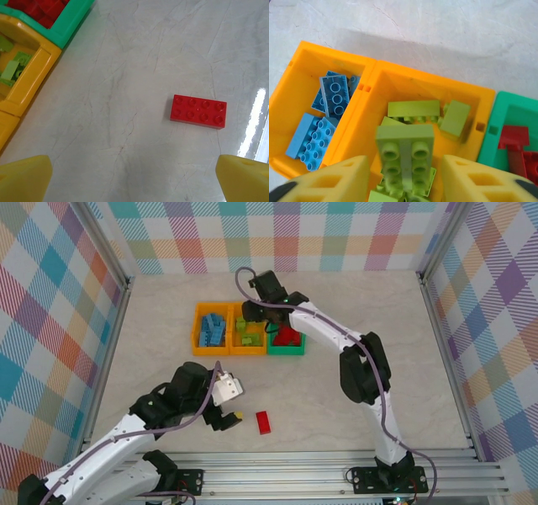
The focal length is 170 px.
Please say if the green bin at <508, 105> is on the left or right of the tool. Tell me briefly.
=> Right, that's it.
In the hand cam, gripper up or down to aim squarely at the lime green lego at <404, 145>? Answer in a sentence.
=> I'd say up.
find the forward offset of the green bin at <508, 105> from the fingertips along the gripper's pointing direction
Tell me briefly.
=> The green bin at <508, 105>: 5.3cm.
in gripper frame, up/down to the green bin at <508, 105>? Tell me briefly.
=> Should be 0.9cm up.
